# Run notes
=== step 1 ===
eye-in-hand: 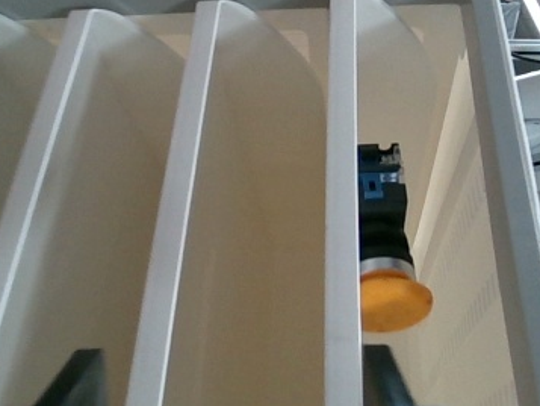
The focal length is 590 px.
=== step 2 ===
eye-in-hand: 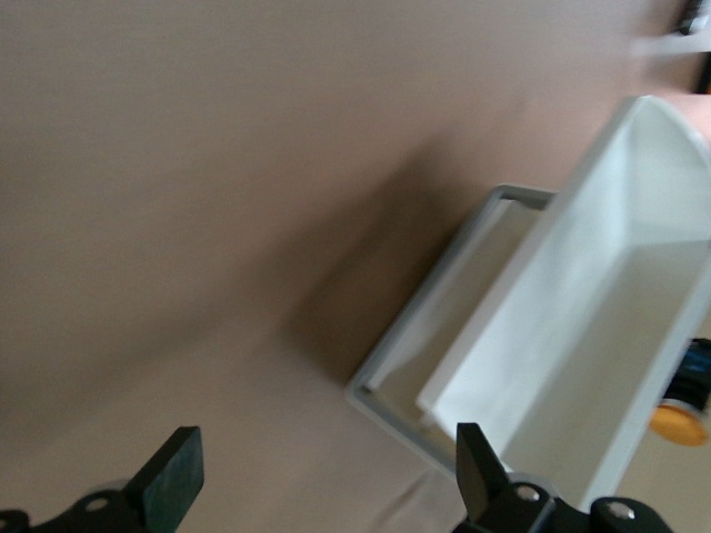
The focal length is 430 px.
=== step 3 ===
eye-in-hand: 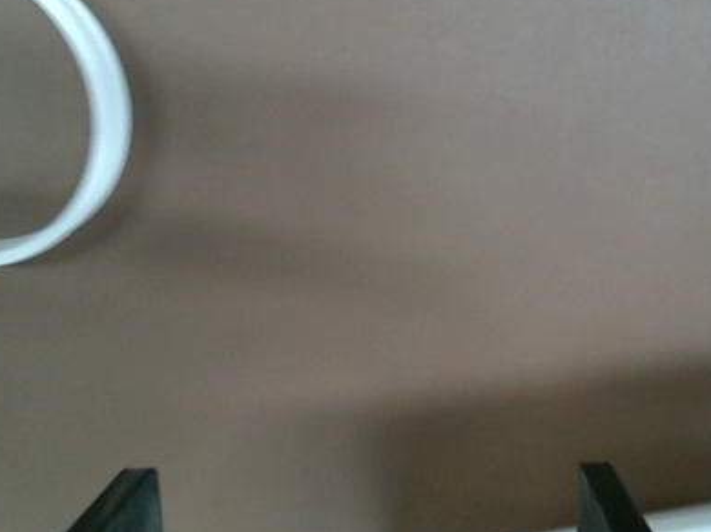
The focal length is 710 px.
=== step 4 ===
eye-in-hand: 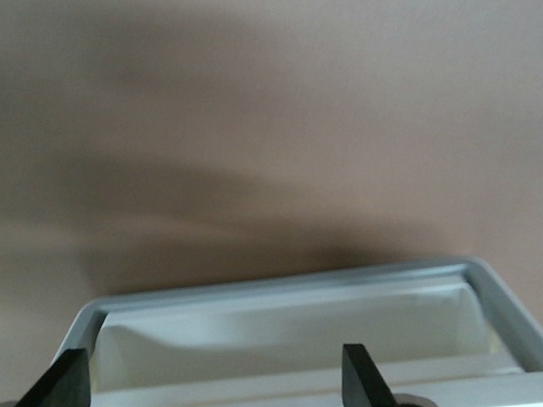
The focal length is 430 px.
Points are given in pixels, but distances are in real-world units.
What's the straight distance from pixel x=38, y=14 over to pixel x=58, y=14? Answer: 0.011 m
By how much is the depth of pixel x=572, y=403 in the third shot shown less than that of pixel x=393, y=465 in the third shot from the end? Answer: 0.126 m
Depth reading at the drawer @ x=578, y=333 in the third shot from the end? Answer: 0.352 m
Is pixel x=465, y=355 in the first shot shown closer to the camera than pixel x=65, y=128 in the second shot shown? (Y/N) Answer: N
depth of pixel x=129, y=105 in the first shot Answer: 0.319 m
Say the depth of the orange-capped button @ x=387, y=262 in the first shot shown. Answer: 0.237 m
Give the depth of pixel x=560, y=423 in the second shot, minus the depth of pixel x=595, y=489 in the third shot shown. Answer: 0.192 m
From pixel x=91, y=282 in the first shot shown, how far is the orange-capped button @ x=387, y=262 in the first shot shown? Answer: 0.134 m
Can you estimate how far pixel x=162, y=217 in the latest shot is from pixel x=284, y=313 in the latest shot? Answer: 0.105 m
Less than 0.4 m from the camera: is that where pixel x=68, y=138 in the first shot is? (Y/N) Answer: Y
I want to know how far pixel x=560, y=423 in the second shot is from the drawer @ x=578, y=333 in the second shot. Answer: 0.075 m
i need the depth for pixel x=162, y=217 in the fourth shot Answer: 0.284 m
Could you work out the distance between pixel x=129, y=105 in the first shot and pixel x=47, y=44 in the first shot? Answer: 0.056 m
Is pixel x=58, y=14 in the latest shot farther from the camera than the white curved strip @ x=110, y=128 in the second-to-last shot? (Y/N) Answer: N
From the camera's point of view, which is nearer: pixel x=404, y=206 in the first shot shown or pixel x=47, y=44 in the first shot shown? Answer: pixel x=404, y=206 in the first shot shown
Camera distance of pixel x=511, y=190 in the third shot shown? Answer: 0.370 m
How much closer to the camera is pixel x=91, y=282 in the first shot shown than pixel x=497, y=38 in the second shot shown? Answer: 0.131 m
